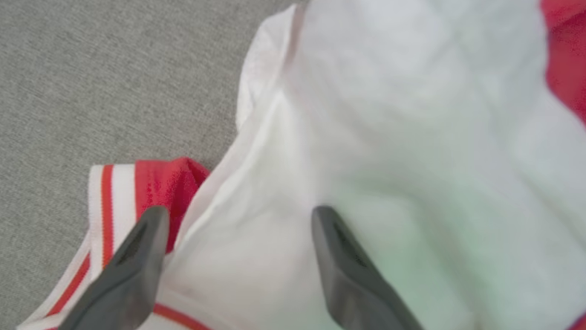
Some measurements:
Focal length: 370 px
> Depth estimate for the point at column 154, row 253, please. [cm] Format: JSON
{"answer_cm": 9}
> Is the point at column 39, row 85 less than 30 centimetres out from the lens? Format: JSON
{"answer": true}
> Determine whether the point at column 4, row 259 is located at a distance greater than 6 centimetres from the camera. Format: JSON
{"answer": true}
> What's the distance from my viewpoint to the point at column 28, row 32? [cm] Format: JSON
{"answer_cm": 15}
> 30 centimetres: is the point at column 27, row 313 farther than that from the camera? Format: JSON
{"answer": false}
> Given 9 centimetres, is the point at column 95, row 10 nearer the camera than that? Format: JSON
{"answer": false}
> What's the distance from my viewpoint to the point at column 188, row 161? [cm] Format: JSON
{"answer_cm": 13}
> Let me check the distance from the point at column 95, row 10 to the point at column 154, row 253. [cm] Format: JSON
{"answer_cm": 13}
